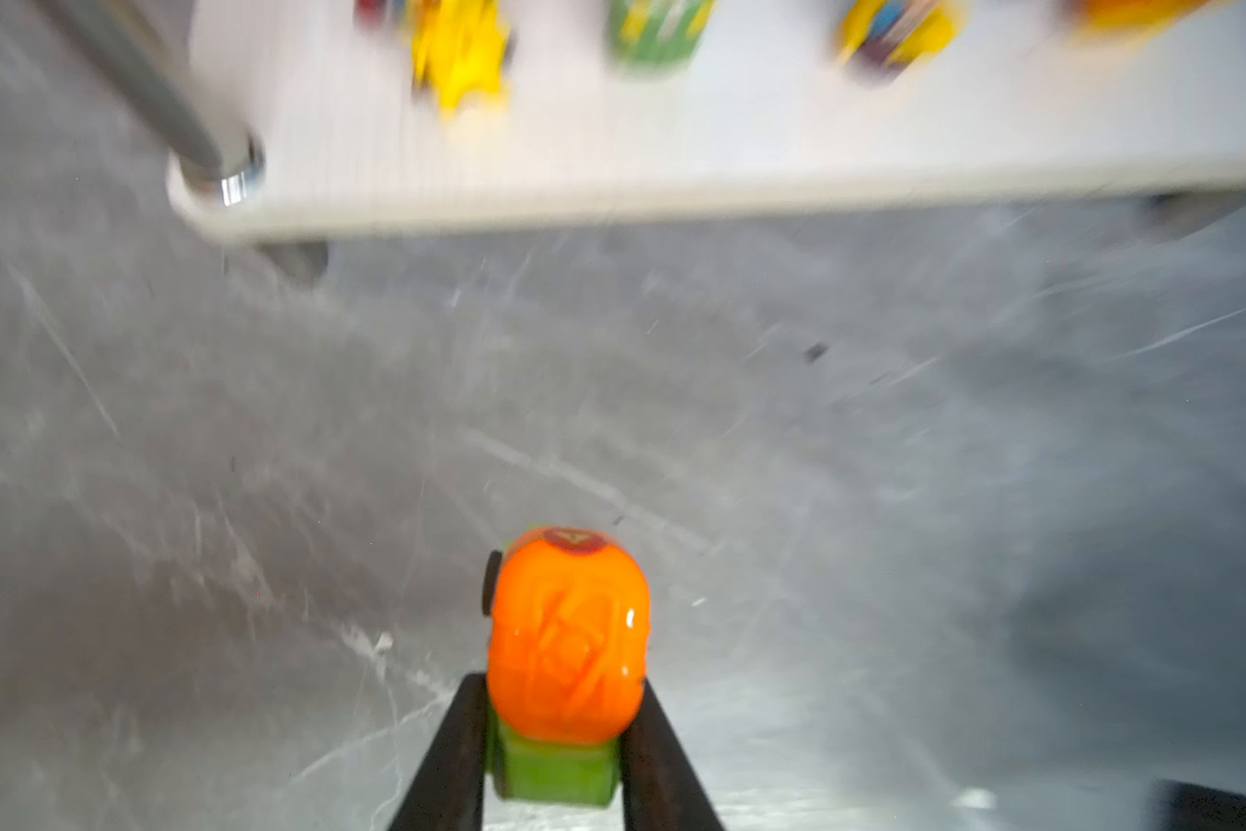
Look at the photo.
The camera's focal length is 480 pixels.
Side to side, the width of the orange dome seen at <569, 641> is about 24 mm.
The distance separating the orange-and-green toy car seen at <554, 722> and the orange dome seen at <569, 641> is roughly 12 mm.
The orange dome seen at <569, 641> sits 74 mm from the camera.
